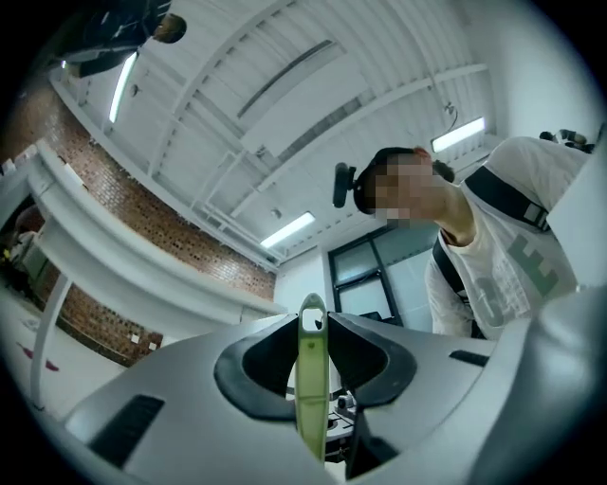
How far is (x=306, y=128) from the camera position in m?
1.418

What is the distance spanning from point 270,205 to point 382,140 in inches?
84.02

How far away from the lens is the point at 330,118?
155.9 centimetres

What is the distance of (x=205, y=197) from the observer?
2224mm

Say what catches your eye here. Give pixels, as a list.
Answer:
- brush (310, 370)
- white ribbed ceiling (248, 105)

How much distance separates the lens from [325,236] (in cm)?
296.4

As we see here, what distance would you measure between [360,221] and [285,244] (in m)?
1.763

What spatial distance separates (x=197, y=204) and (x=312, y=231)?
2399mm

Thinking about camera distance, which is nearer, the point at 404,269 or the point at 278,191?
the point at 404,269

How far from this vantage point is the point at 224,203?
7.967ft

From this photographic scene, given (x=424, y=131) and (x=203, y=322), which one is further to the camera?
(x=424, y=131)

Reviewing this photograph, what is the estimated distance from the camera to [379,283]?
2.127 metres

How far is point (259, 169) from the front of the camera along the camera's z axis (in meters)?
2.052

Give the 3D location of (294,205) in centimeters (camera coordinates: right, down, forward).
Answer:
(-26.8, -68.3, 256.8)

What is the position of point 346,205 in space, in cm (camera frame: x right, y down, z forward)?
(69.9, -69.5, 258.0)

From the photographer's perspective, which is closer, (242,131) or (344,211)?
(242,131)

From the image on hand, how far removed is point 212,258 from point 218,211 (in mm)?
846

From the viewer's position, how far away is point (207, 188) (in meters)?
2.116
